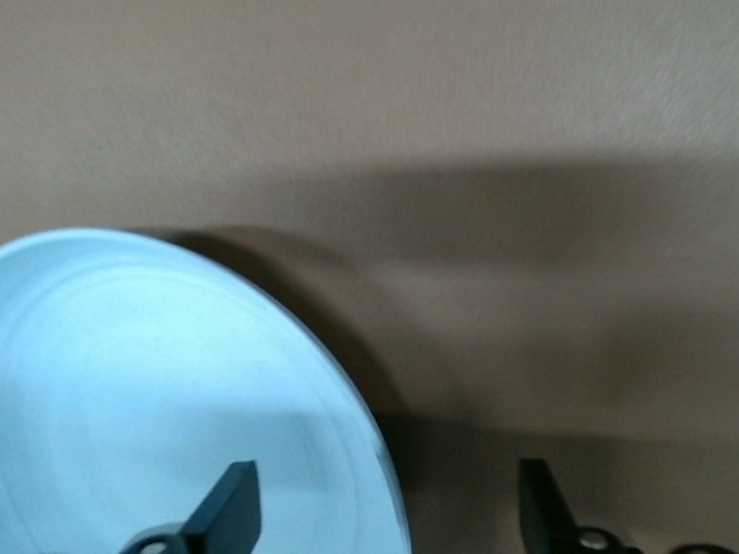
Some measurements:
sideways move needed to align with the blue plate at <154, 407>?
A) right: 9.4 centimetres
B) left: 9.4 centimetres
B) left: 9.4 centimetres
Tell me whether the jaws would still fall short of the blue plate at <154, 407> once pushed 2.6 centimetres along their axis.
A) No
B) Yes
B) Yes
